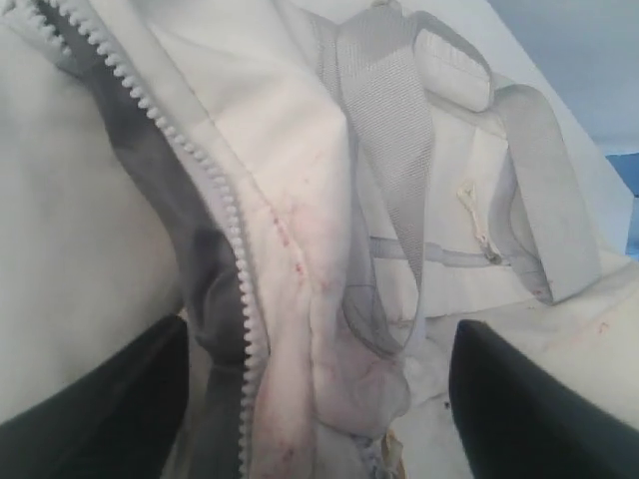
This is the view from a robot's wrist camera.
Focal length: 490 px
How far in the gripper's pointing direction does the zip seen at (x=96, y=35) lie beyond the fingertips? 4.9 cm forward.
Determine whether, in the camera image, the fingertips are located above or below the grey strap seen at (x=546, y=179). The fingertips appear below the grey strap seen at (x=546, y=179) in the camera image.
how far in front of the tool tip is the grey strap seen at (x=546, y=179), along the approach Something like 25.3 cm.
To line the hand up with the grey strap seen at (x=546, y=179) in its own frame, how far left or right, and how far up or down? Move the gripper 16.7 cm to the right and 3.0 cm down.
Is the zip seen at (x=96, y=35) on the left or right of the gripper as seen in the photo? Easy: left.
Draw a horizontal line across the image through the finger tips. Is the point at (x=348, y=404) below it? Yes.
